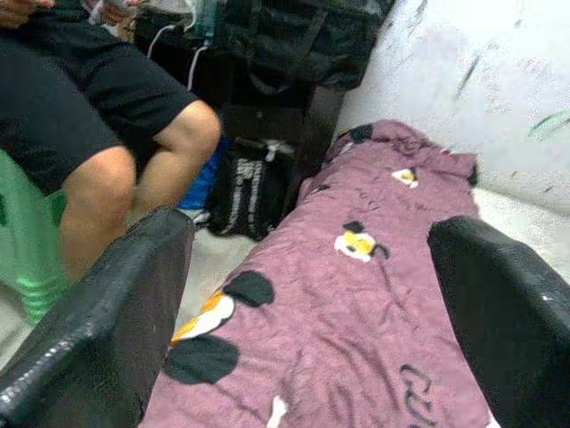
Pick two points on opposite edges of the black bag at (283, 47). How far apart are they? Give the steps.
True span ≈ 45.5 cm
Edge pixels: (223, 47), (373, 47)
Span in pixels = 373 - 223 = 150 px
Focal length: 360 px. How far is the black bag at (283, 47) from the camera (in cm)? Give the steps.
Distance = focal length × true span / span in pixels = 360 × 45.5 / 150 = 109.2 cm
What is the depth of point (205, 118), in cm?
84.4
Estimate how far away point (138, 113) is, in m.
0.816
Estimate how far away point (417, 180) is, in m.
1.134
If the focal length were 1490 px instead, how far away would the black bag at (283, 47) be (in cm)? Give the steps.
Distance = focal length × true span / span in pixels = 1490 × 45.5 / 150 = 452.0 cm
